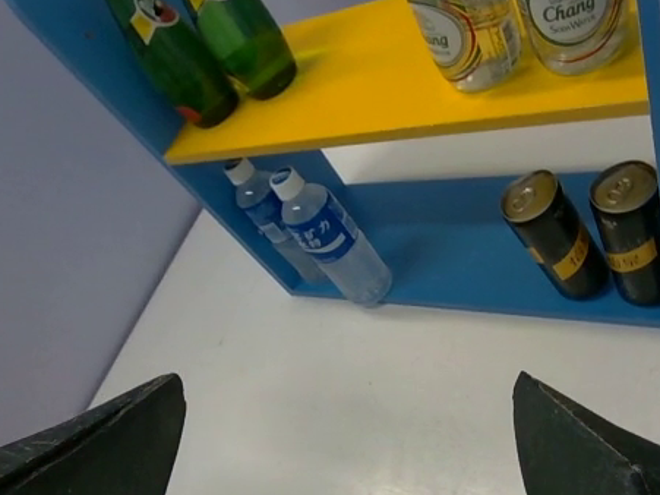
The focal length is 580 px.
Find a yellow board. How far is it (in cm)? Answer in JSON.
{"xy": [369, 85], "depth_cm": 49.8}
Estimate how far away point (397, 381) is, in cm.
65.9
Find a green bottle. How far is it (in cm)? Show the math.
Pixel: (180, 65)
Opposite edges: (137, 57), (185, 23)
Size in the image = √((185 − 137)² + (57 − 23)²) = 59 px
True size ≈ 5.6 cm
Distance = focal length × true size ÷ size in the image = 580 × 5.6 ÷ 59 = 55.1 cm
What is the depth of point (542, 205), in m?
0.491
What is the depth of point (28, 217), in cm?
84.1
